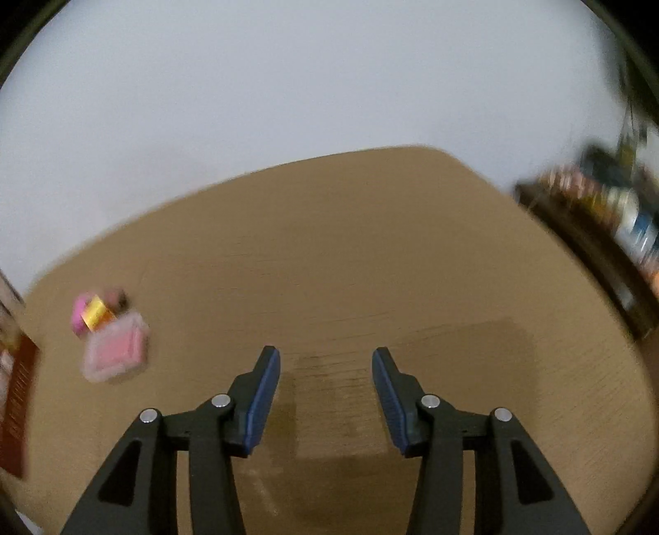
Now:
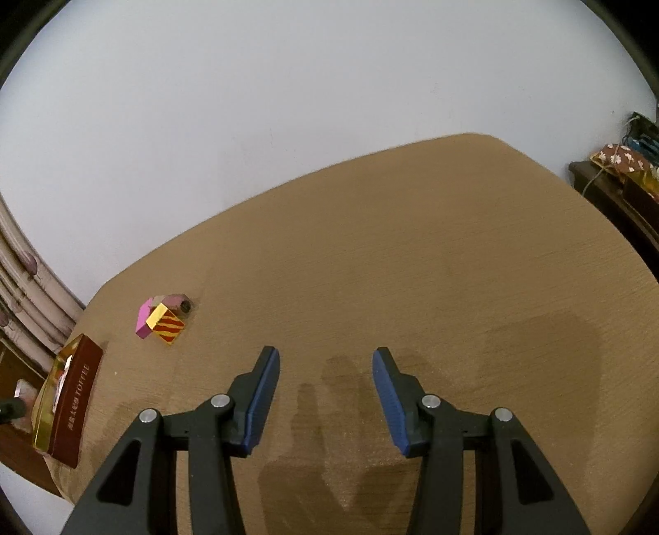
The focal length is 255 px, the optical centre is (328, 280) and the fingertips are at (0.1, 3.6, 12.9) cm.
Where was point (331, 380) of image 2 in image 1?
[294, 380]
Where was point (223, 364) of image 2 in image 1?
[174, 363]
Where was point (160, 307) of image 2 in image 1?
[97, 303]
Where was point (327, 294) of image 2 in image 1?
[277, 293]
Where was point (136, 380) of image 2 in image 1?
[76, 381]
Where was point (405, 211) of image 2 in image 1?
[354, 215]
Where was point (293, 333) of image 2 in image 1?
[244, 333]
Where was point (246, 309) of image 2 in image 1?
[189, 307]
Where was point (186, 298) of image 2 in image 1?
[123, 294]
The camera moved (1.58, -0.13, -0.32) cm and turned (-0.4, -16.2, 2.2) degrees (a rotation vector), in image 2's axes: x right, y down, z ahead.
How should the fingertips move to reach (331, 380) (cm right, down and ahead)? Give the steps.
Same point in image 1: (294, 380)
Lens distortion: too large to triangulate
Depth by eye ≈ 15.0 cm
Right of the camera ≈ 0.2 cm
Down from the camera ≈ 6.2 cm
Offset = (right, down, depth) - fingertips = (0.2, 6.2, 15.0) - (0.1, 3.6, 12.9) = (0.1, 2.6, 2.1) cm
Between the fingers? no
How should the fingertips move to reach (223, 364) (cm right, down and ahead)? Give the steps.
Same point in image 1: (174, 363)
Lens distortion: too large to triangulate
Depth by eye ≈ 19.3 cm
Right of the camera ≈ -8.8 cm
Down from the camera ≈ 7.0 cm
Offset = (right, down, depth) - fingertips = (-8.8, 7.0, 19.3) - (0.1, 3.6, 12.9) = (-8.9, 3.4, 6.4) cm
Between the fingers? no
